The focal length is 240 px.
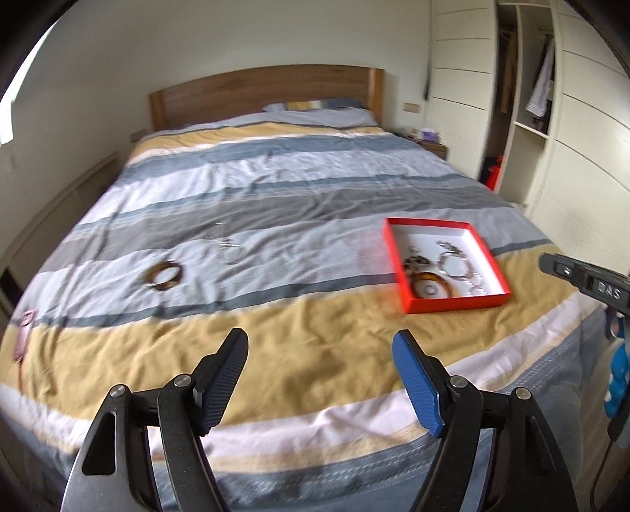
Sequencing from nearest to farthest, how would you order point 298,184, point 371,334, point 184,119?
point 371,334, point 298,184, point 184,119

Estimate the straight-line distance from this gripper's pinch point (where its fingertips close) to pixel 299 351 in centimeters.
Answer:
17.4

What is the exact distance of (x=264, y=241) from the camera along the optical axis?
1.540 ft

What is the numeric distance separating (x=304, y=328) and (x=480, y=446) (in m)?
0.288

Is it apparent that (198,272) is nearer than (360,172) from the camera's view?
Yes

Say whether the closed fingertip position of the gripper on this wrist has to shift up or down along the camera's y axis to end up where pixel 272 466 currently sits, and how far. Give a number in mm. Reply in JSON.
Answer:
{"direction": "down", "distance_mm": 159}

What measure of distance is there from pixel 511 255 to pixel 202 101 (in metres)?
2.021

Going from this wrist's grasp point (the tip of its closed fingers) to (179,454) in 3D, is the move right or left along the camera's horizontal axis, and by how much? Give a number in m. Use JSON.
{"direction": "left", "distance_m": 0.036}

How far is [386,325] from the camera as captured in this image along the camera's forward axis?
32.9 centimetres

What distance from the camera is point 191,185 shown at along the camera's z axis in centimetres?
71.7

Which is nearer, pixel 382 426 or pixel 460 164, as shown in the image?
pixel 382 426

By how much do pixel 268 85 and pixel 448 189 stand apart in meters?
1.524

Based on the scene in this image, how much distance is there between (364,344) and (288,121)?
4.893ft

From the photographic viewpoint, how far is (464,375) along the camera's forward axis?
26.0 centimetres

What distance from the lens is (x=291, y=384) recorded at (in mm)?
254

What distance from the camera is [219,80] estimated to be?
1.273 meters

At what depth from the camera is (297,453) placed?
19.1 centimetres

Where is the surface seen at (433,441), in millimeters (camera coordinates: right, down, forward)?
(129, 196, 202)

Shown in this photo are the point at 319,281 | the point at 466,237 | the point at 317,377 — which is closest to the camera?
the point at 317,377

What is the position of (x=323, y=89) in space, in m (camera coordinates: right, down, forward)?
(0.025, -1.367, 1.493)

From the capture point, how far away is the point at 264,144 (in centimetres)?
107.8

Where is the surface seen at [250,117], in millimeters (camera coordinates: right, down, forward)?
(-459, -987, 1318)

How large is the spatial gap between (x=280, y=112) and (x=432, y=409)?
1.755 metres

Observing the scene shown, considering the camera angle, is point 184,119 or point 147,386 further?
point 184,119

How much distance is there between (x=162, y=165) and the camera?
3.173 ft

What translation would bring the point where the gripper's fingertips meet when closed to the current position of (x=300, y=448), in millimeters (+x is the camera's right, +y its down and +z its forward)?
(-20, 146, 65)

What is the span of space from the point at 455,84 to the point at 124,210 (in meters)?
2.248
